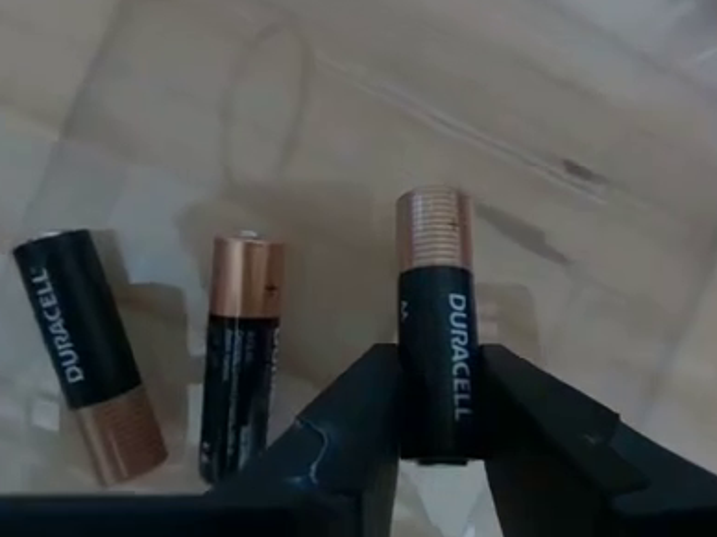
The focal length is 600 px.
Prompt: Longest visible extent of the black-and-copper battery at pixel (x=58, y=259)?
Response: The longest measurement of the black-and-copper battery at pixel (x=58, y=259) is around 4.9 cm.

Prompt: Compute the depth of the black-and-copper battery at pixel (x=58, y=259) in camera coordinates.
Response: Relative to the camera, the black-and-copper battery at pixel (x=58, y=259) sits at a depth of 11.0 cm.

